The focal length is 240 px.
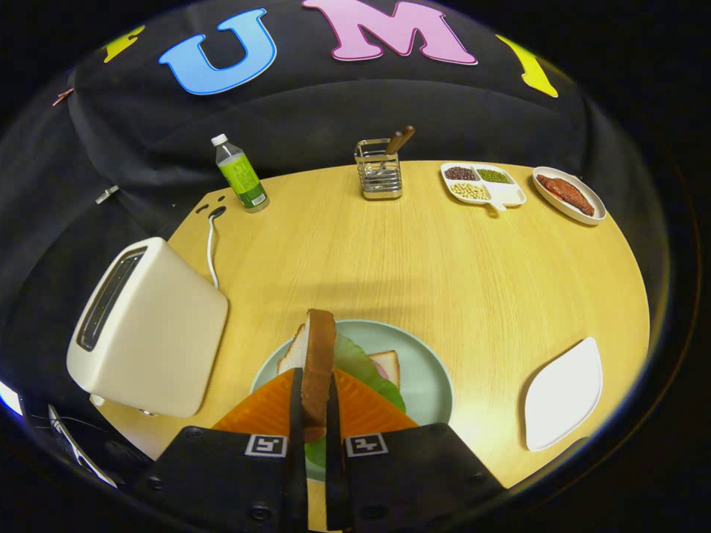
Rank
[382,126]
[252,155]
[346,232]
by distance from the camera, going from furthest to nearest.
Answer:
[252,155], [382,126], [346,232]

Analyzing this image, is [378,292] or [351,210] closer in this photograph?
[378,292]

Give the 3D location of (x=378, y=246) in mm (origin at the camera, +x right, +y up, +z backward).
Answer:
(34, 33, -356)

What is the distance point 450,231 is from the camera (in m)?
0.355

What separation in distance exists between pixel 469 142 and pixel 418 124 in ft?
0.483

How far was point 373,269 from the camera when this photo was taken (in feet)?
1.071

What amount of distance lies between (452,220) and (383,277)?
171 millimetres

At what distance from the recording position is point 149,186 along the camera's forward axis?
590 mm

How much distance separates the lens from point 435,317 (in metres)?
0.259

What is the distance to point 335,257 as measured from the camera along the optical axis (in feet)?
1.162

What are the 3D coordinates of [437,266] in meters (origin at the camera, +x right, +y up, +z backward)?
(0.109, 0.000, -0.310)

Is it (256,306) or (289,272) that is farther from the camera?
(289,272)

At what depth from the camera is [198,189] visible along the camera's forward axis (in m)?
0.671

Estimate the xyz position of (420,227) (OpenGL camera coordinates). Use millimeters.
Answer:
(104, 70, -372)

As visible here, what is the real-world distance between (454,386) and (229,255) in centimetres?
43.0

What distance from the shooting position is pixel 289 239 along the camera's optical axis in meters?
0.409

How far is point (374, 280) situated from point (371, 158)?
0.236 meters

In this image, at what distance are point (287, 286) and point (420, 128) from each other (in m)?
0.533

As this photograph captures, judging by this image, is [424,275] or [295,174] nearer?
[424,275]

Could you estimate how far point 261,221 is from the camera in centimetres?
47.2

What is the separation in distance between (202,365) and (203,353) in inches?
0.66

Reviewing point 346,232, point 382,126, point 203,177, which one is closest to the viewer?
point 346,232

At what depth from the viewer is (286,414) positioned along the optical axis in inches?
3.25
